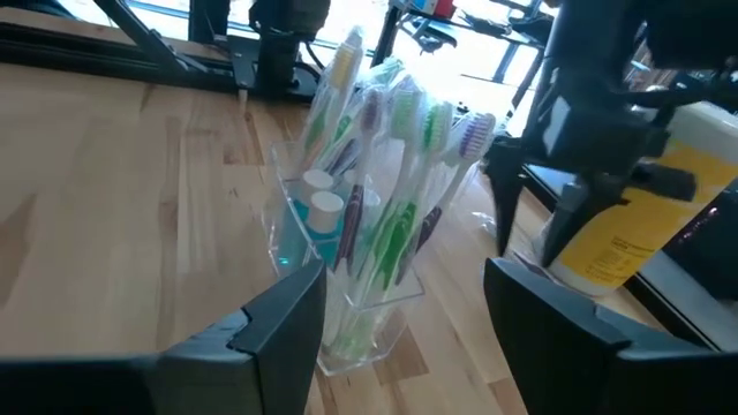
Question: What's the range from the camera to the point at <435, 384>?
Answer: 279 mm.

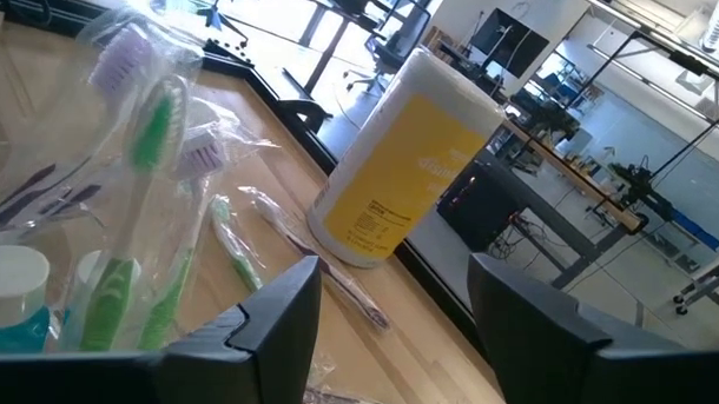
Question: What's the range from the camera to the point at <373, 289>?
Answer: 401 mm.

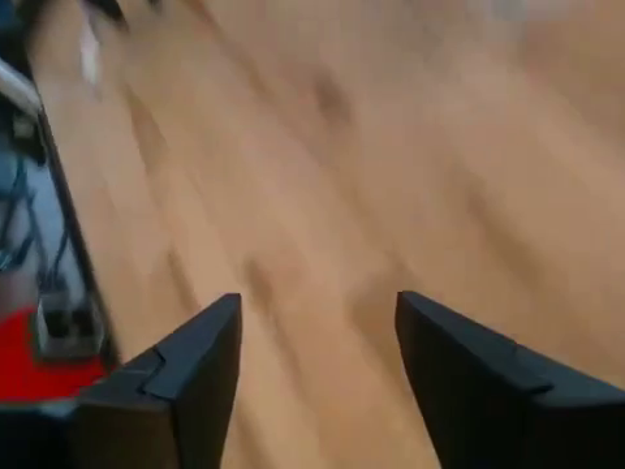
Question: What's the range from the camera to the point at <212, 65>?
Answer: 302 mm.

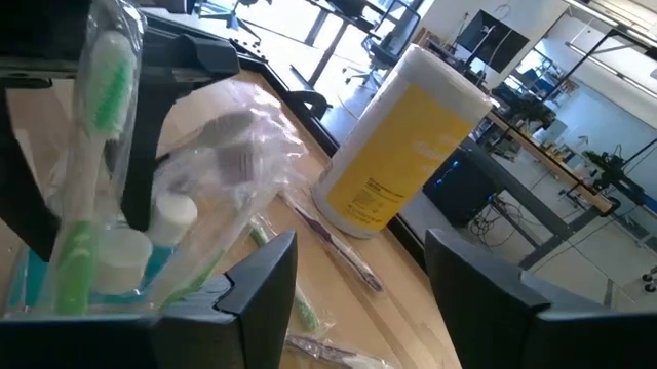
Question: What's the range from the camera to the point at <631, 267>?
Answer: 3380 mm.

